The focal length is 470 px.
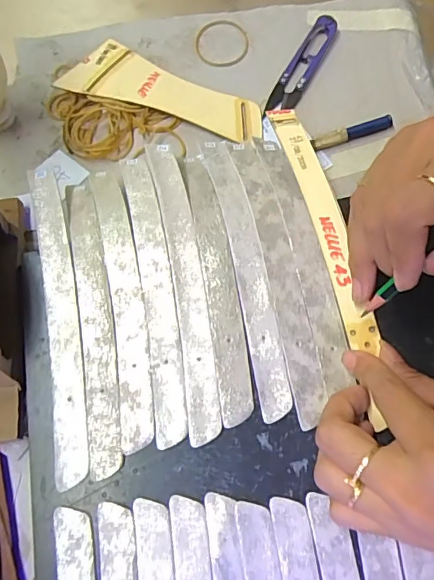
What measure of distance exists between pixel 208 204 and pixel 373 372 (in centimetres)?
14.3

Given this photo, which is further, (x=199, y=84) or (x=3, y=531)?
(x=199, y=84)

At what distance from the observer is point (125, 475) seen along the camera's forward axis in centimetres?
24.9

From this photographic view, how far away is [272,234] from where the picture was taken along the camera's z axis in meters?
0.284

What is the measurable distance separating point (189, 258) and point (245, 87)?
6.73 inches

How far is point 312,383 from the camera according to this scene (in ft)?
0.851

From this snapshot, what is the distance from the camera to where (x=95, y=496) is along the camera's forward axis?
0.246 metres

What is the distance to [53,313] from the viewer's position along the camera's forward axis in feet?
0.896

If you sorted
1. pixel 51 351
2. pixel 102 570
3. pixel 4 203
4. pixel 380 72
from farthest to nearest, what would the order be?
pixel 380 72 → pixel 4 203 → pixel 51 351 → pixel 102 570

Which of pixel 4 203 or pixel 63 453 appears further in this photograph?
pixel 4 203

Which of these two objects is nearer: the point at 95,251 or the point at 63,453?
the point at 63,453

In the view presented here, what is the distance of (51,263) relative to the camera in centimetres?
28.2

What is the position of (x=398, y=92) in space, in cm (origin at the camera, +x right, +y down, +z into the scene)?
(14.0, -15.2, 36.0)

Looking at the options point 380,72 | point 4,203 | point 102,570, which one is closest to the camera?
point 102,570

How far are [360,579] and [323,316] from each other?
13.5 cm

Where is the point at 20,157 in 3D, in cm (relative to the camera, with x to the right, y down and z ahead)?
(-15.0, -10.1, 35.8)

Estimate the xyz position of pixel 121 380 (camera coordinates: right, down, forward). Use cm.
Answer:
(-5.3, 5.1, 26.2)

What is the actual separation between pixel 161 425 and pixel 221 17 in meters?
0.331

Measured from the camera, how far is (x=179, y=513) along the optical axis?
0.243m

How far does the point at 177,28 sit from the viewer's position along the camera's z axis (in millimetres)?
385

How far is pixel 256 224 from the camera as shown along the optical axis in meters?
0.285

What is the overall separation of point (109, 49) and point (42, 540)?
34.8cm

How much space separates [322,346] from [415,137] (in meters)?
0.118
